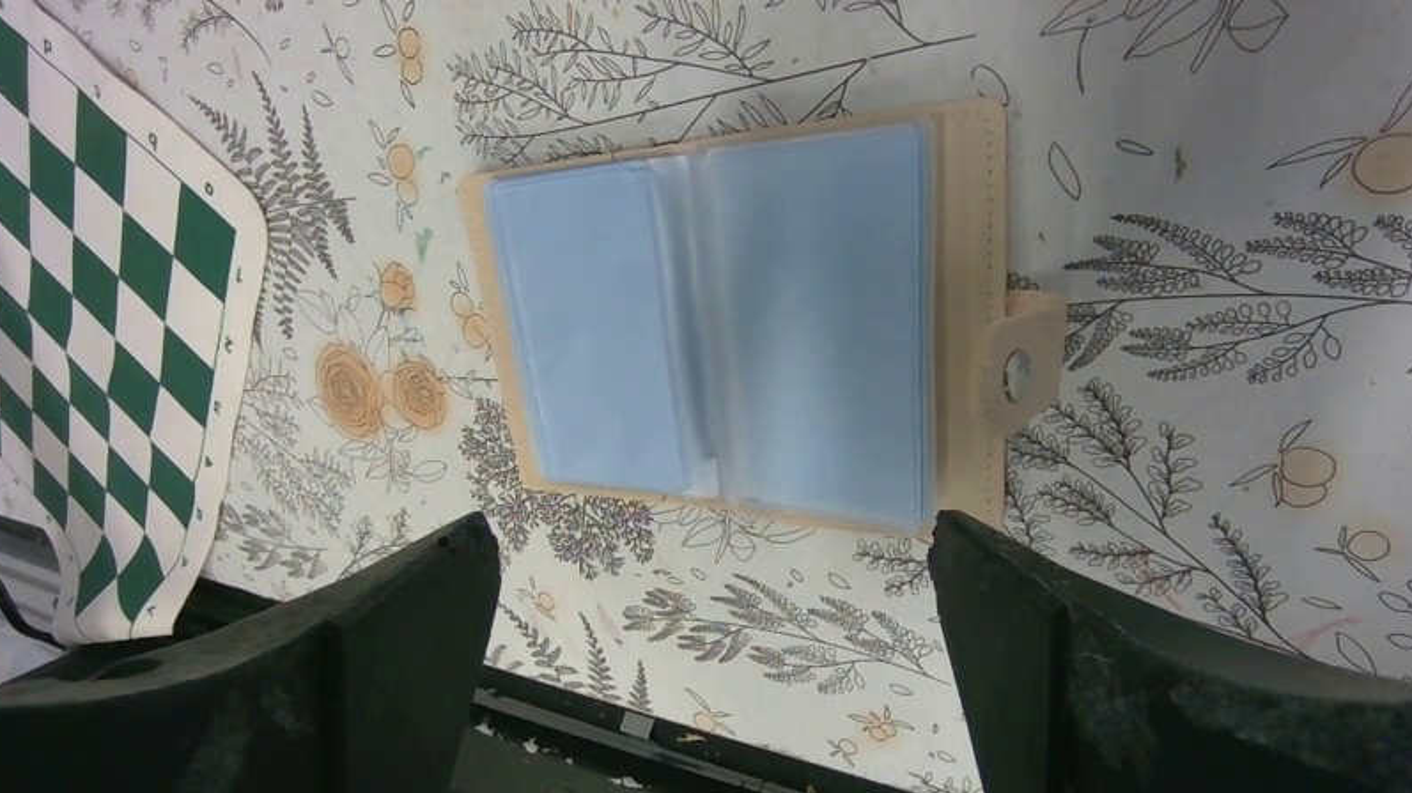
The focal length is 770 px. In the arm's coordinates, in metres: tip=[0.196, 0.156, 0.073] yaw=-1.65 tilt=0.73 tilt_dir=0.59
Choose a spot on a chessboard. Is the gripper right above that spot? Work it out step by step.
Chessboard: pixel (112, 229)
Where the gripper would land: (822, 443)
Error right in the picture: about -0.353 m
Error up in the picture: about 0.044 m
Picture right, in the arm's axes = (cos(yaw), sin(yaw)) = (cos(-1.65), sin(-1.65)) = (-0.079, -0.997)
Picture up, in the arm's axes = (-sin(yaw), cos(yaw)) = (0.997, -0.079)
Move = error right * picture right + error up * picture up = -0.353 * (-0.079, -0.997) + 0.044 * (0.997, -0.079) = (0.072, 0.348) m
Target = tip + move = (0.196, 0.156) + (0.072, 0.348) = (0.268, 0.504) m
Length of the move = sqrt(0.072^2 + 0.348^2) = 0.355 m
Lined up (within 0.02 m)? 0.355 >= 0.02, so no
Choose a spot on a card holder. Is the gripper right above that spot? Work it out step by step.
Card holder: pixel (744, 300)
Where the gripper would land: (822, 443)
Error right in the picture: about -0.025 m
Error up in the picture: about 0.034 m
Picture right, in the arm's axes = (cos(yaw), sin(yaw)) = (cos(-1.65), sin(-1.65)) = (-0.079, -0.997)
Picture up, in the arm's axes = (-sin(yaw), cos(yaw)) = (0.997, -0.079)
Move = error right * picture right + error up * picture up = -0.025 * (-0.079, -0.997) + 0.034 * (0.997, -0.079) = (0.036, 0.022) m
Target = tip + move = (0.196, 0.156) + (0.036, 0.022) = (0.232, 0.178) m
Length of the move = sqrt(0.036^2 + 0.022^2) = 0.042 m
Lined up (within 0.02 m)? 0.042 >= 0.02, so no
